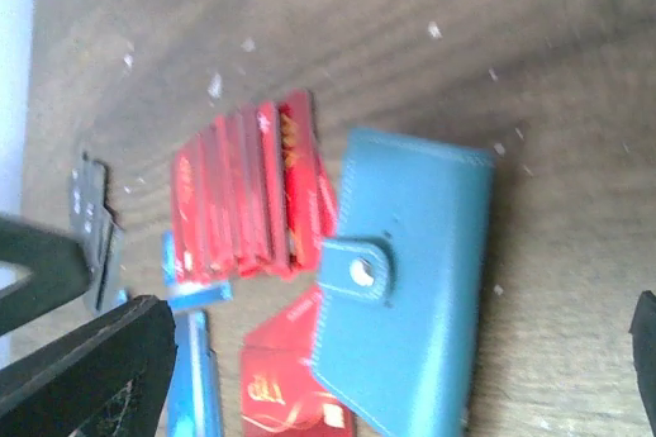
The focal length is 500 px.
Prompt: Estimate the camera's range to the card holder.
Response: Looks like 174 millimeters.

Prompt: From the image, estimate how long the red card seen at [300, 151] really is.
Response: Roughly 90 millimeters at its longest.

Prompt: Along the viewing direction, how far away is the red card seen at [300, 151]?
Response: Somewhere near 250 millimeters.

